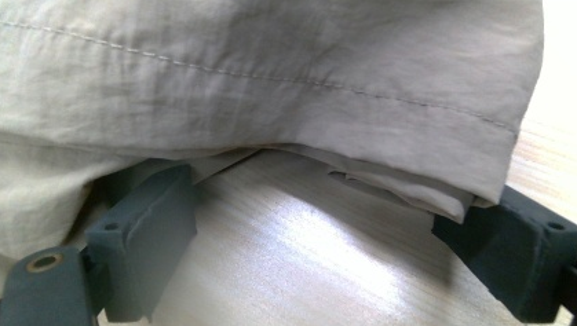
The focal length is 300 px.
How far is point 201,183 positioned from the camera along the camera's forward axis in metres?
0.097

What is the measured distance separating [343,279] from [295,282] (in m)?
0.015

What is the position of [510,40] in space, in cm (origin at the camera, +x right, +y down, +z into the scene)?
(5.1, -2.8, 6.8)

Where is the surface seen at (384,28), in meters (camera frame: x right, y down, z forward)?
(0.024, -0.033, 0.073)

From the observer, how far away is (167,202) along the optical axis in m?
0.077

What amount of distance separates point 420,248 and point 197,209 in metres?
0.076

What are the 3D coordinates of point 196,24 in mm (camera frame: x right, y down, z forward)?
(-20, -30, 65)

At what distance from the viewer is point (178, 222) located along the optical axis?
82mm

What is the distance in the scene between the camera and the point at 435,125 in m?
0.072

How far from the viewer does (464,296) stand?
3.64 inches

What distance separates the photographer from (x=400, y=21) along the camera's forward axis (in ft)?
0.236

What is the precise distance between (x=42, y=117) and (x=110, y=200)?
0.037 m

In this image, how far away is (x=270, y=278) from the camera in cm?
9.5

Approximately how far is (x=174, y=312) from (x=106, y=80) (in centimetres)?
7.1

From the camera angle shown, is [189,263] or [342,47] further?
[189,263]

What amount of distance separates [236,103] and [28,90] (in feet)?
0.144

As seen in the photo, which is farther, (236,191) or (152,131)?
(236,191)

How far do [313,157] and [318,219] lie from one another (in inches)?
0.93

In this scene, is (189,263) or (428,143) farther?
(189,263)

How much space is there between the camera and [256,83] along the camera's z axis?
0.077 meters

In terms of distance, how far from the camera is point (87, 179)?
80mm
